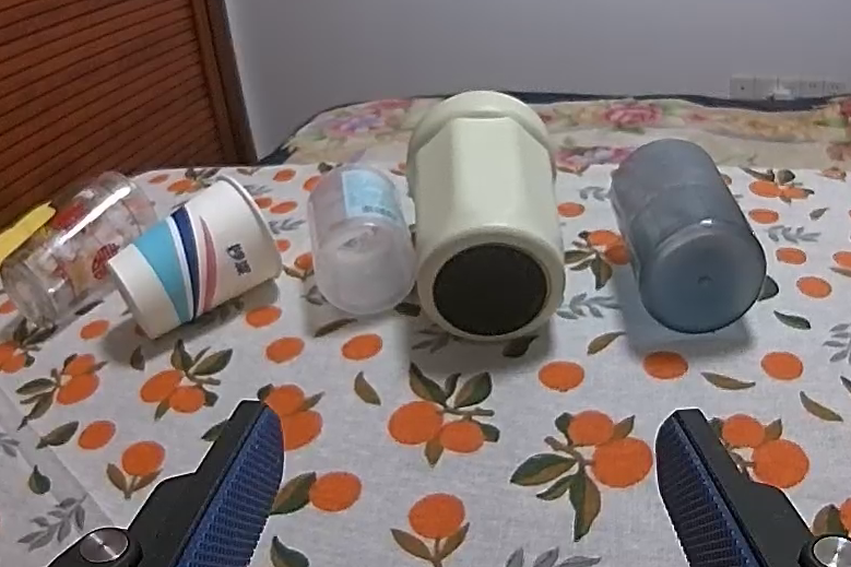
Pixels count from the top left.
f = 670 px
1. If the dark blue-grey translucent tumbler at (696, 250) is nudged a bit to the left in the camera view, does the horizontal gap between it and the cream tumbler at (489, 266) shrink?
yes
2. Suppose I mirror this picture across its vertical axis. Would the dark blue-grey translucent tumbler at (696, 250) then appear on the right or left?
left
